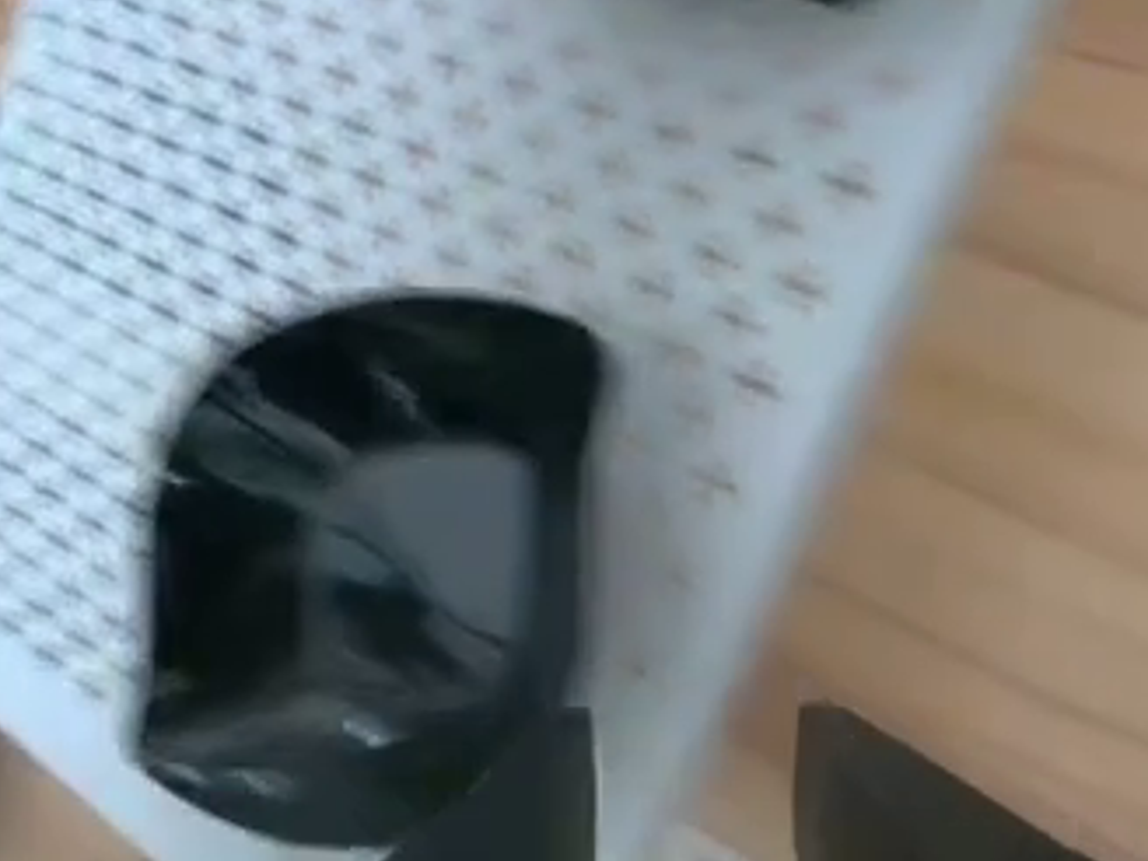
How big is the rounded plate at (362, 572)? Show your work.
Actual size ≈ 8.6 cm
Edge pixels: (339, 849), (391, 299)
Size in the image = sqrt((391 - 339)^2 + (849 - 299)^2) = 552 px
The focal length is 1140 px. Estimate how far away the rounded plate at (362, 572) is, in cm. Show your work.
Distance from the camera = focal length * actual size / size in the image = 1140 * 8.6 / 552 = 17.8 cm
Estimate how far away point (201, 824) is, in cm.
22.2
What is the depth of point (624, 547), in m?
0.182
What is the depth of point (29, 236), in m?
0.252
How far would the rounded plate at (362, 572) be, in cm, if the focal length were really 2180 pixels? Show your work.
Distance from the camera = focal length * actual size / size in the image = 2180 * 8.6 / 552 = 34.0 cm
